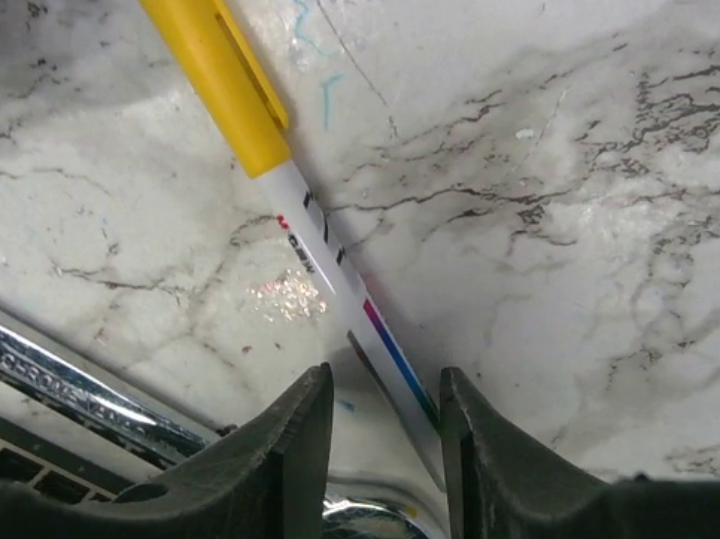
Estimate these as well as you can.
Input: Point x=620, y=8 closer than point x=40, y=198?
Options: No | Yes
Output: Yes
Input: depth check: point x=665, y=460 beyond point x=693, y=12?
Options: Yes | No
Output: Yes
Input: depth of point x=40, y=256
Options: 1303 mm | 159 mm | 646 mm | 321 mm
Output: 159 mm
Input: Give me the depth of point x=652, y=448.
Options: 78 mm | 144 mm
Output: 144 mm
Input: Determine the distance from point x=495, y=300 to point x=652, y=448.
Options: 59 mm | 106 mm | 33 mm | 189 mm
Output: 59 mm
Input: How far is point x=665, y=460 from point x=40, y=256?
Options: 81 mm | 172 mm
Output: 172 mm
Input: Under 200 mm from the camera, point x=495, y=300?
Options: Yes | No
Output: Yes
